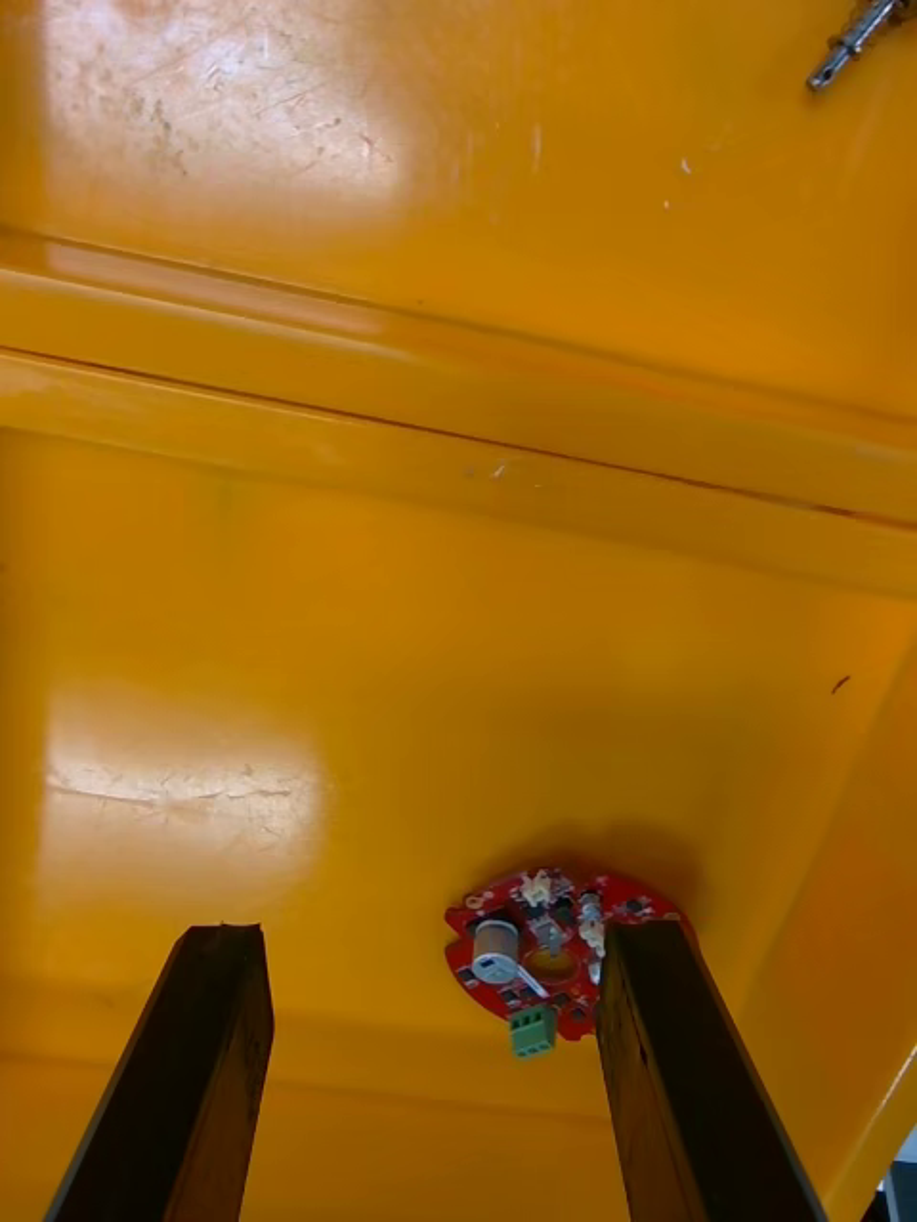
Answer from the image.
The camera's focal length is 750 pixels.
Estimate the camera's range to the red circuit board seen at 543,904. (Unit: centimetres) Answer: 26.2 centimetres
